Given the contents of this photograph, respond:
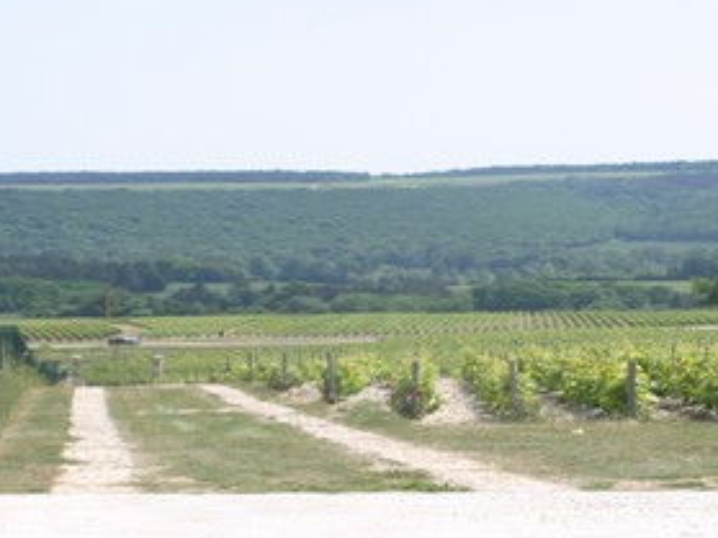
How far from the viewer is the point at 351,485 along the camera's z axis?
1359cm

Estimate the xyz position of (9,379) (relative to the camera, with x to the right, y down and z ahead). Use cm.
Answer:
(-534, 170, 2966)

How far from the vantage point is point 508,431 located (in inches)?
851

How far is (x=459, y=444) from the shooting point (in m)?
19.5

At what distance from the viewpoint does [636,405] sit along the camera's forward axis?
23204 mm

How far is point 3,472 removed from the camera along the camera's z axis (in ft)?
48.3

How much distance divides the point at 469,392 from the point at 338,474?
50.9 feet

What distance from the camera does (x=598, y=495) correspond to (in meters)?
10.7

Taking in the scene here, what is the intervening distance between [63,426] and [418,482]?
30.1 ft

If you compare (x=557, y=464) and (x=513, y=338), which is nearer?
(x=557, y=464)

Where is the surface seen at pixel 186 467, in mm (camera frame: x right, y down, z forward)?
(-1382, 1602, 15456)

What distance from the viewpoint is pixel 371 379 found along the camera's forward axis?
3376 centimetres

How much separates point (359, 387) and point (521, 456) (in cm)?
1537

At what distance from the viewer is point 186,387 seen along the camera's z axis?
39.4 metres

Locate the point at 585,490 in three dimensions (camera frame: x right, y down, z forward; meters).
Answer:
(1.44, 1.41, 11.94)

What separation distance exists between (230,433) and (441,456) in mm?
4718

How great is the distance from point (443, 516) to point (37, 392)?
2548cm

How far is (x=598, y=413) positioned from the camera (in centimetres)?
2390

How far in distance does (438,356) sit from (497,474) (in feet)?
105
